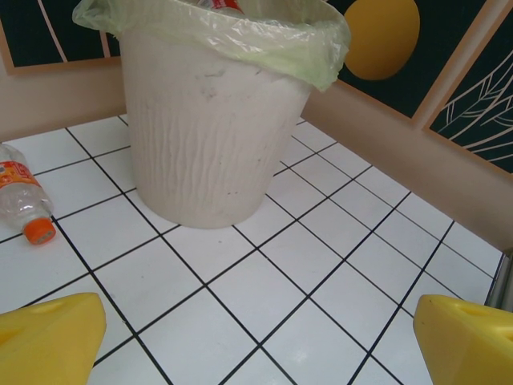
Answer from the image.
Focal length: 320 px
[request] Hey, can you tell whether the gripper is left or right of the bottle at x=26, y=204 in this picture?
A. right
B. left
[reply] A
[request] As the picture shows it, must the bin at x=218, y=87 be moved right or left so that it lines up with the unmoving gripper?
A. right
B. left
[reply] A
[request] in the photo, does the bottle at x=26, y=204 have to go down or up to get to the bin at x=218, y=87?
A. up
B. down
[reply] A
